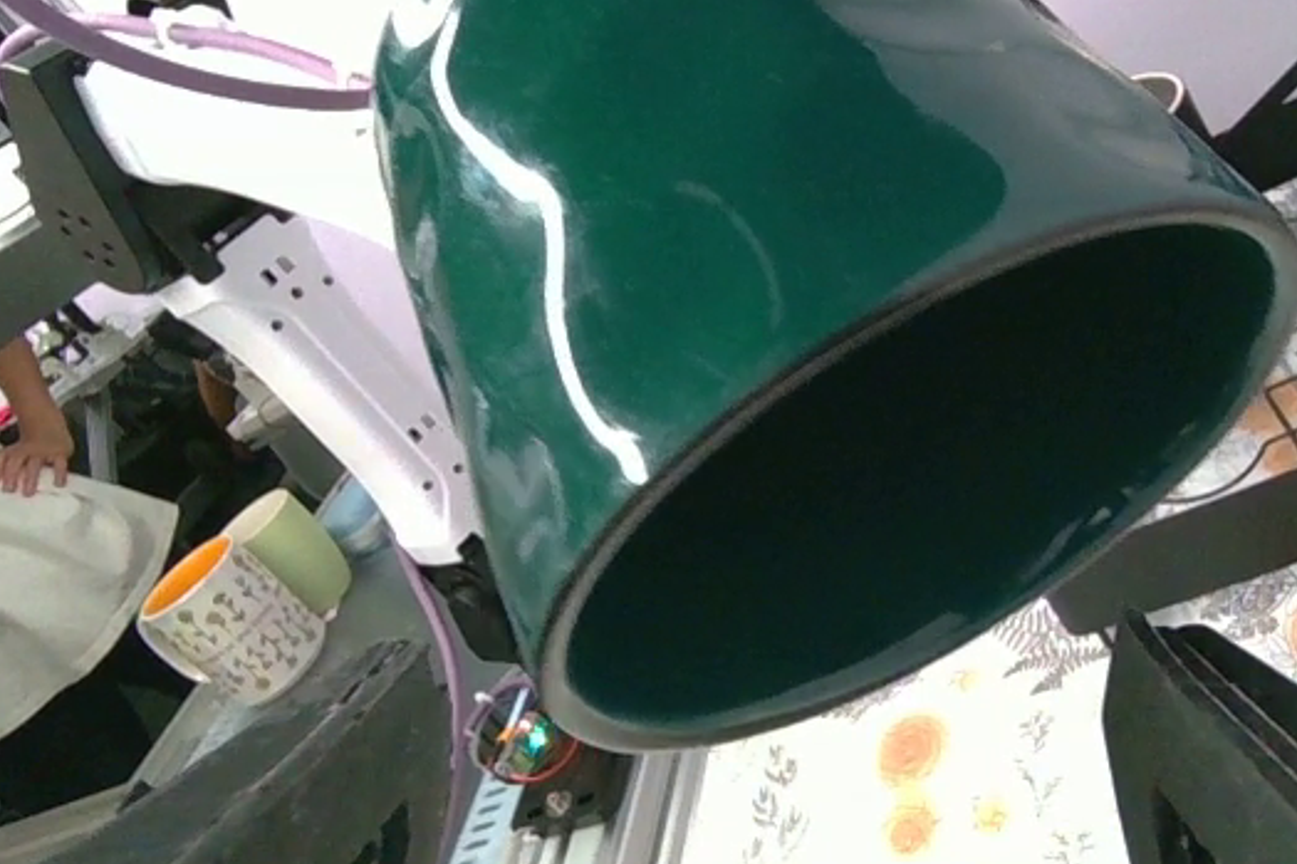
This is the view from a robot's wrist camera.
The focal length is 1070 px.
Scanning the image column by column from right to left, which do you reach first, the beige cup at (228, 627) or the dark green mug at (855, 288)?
the dark green mug

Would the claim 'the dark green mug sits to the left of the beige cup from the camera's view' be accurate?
no

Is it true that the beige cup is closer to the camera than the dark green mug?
no

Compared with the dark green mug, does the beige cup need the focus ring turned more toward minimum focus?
no

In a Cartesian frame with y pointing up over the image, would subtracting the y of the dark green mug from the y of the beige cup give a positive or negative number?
negative

